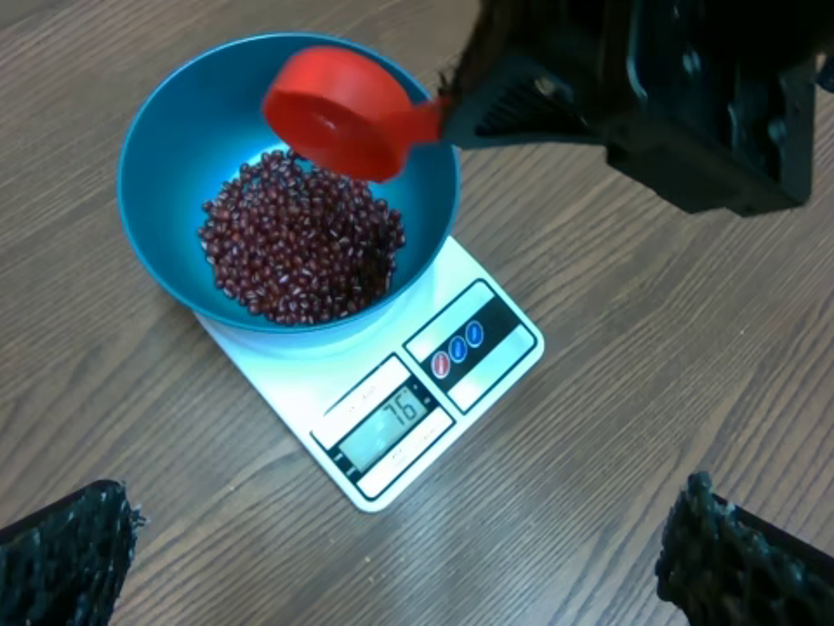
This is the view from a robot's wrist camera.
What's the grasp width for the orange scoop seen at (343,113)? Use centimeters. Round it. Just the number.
6
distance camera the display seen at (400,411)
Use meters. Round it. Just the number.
0.33
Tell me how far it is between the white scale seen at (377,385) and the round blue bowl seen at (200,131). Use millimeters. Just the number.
176
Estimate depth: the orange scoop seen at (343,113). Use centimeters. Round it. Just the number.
22
